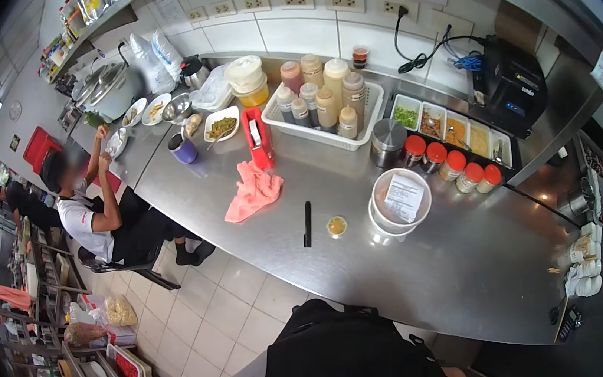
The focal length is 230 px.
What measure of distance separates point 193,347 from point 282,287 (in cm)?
93.3

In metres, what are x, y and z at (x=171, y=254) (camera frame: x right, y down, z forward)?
(-1.083, 0.537, 1.610)

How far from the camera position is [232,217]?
0.681 metres

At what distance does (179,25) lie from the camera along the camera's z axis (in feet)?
2.490

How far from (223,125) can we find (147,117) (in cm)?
55.2

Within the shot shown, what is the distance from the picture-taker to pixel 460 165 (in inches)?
21.87

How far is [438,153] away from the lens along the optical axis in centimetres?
57.6

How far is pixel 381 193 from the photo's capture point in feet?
1.583

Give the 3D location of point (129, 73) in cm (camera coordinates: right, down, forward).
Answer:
(-108.8, -72.7, 98.9)

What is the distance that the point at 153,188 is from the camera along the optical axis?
81.3cm

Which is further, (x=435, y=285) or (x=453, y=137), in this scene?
(x=453, y=137)

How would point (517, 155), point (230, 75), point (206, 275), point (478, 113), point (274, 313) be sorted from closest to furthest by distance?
point (478, 113) < point (517, 155) < point (230, 75) < point (274, 313) < point (206, 275)

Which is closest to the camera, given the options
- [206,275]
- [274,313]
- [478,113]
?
[478,113]

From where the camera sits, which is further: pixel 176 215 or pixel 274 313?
pixel 274 313

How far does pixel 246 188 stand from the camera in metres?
0.686

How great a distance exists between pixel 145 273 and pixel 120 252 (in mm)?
237

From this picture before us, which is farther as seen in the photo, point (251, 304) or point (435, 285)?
point (251, 304)

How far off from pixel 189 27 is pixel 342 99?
811mm

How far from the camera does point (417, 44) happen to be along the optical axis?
518 millimetres

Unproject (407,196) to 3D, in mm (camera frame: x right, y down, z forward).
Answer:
(232, 16, 464)

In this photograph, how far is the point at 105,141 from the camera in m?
0.957

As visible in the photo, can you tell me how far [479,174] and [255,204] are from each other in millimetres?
683

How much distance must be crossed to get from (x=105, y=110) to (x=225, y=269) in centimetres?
144.8
